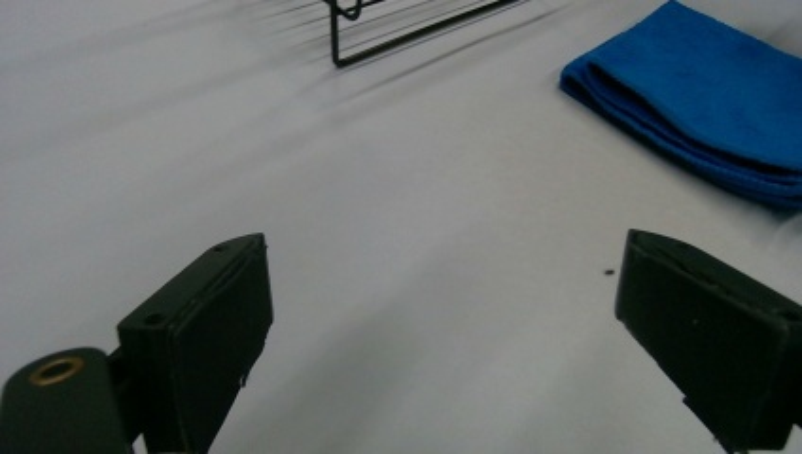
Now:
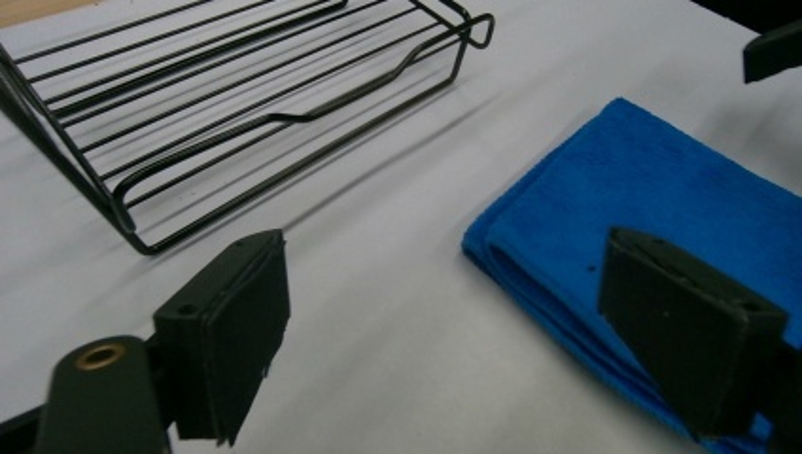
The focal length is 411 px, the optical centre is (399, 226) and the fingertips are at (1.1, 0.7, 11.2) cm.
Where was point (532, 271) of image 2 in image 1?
[619, 83]
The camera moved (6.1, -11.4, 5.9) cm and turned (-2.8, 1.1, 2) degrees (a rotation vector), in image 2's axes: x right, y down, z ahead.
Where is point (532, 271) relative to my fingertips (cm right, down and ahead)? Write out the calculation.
Same point in image 1: (619, 83)
Lens distortion: small
Without the rotation = (619, 83) rotated by (2.8, -1.1, -2) degrees = (607, 54)
Parallax in y = 54 − 271 = -217 px
Pixels from centre = 54 − 226 = -172 px
Depth = (focal length × move down − pixels from centre × move ahead) ÷ parallax = (411 × (-11.4) − (-172) × 5.9) ÷ (-217) = (-4685.4 − (-1014.8)) ÷ (-217) = -3670.6 ÷ (-217) = 16.9 cm
Right of the camera = (x − centre x) × depth ÷ focal length = (532 − 399) × 16.9 ÷ 411 = 5.5 cm
Down from the camera = (y − centre y) × depth ÷ focal length = (271 − 226) × 16.9 ÷ 411 = 1.9 cm
From the fingertips = (right, down, depth) − fingertips = (5.5, 1.9, 16.9) − (1.1, 0.7, 11.2) = (4.4, 1.2, 5.7) cm
Would the fingertips close on that exact spot? no
